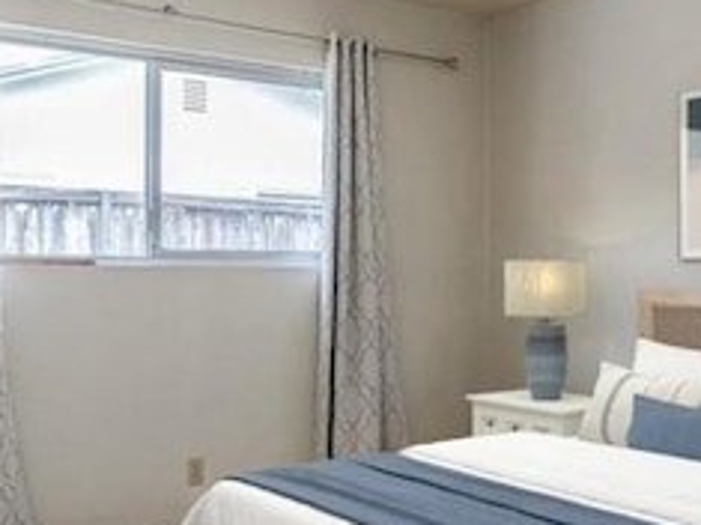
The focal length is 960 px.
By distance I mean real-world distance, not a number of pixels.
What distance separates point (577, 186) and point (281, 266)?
4.93 ft

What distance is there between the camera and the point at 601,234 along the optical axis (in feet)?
14.9

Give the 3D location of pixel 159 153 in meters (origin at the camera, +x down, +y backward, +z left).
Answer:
(-0.49, -4.47, 0.84)

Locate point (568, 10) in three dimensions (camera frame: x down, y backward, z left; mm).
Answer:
(-1271, -4777, -1108)

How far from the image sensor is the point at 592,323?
461 centimetres

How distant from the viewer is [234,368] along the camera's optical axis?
4567mm

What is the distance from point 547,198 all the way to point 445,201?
0.58m

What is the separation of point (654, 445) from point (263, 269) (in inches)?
83.8

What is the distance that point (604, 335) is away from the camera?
4.54 metres

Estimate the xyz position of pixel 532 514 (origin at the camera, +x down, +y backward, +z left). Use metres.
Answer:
(0.66, -2.50, -0.48)

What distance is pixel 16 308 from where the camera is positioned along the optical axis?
4.08m

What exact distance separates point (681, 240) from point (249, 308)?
79.3 inches

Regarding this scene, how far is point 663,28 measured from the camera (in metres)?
4.24

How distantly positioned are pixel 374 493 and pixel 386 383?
2.06 metres

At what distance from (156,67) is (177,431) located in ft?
5.36

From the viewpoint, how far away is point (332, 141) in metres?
4.72

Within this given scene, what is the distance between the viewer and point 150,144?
175 inches

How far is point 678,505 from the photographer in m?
2.50
